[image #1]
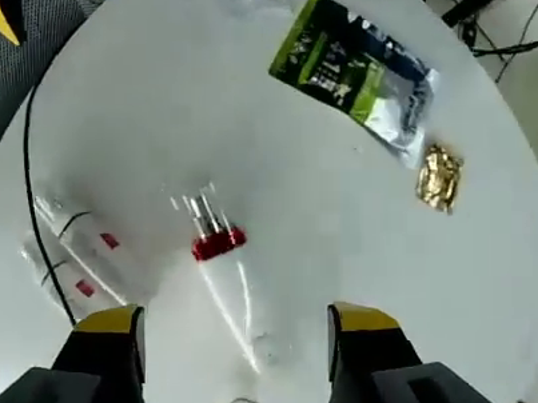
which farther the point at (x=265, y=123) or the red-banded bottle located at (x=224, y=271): the point at (x=265, y=123)
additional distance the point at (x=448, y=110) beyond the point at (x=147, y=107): 54 mm
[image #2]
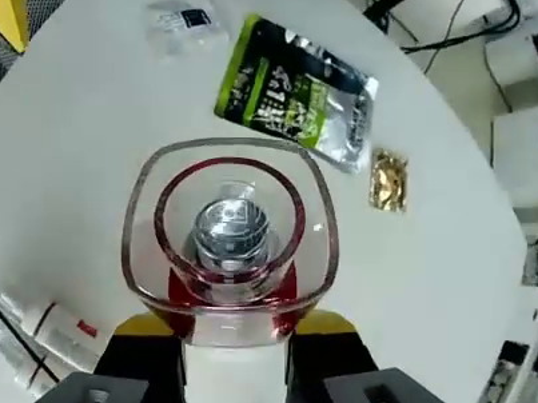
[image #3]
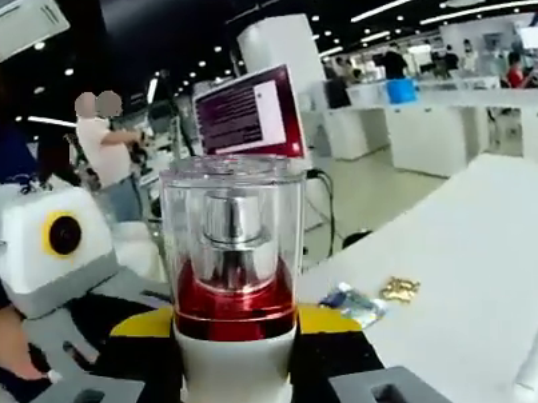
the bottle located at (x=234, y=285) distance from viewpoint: 78 mm
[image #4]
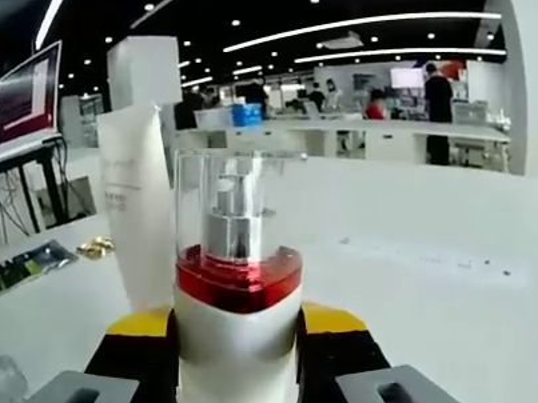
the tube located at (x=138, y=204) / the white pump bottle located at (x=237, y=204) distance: 66 mm
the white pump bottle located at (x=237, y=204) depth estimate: 75 mm
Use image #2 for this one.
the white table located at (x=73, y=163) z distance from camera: 164 mm
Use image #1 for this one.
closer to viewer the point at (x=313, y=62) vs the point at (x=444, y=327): the point at (x=313, y=62)
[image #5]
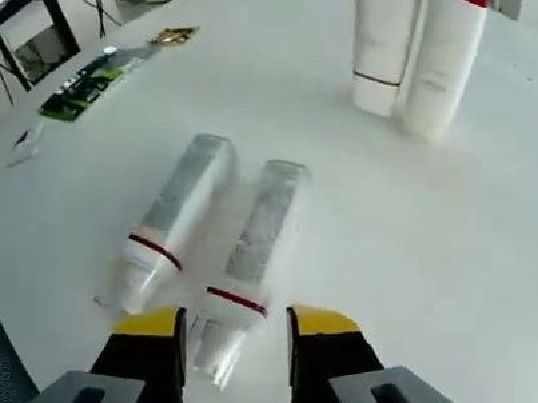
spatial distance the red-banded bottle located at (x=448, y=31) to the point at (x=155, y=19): 487 mm
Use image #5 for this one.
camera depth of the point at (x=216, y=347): 110 mm
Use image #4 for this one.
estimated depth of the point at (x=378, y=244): 357 mm
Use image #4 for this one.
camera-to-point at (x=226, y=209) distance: 76 mm
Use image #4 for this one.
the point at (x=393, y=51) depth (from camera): 4863 mm
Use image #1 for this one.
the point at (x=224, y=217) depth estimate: 216 mm
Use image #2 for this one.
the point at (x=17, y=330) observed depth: 130 mm
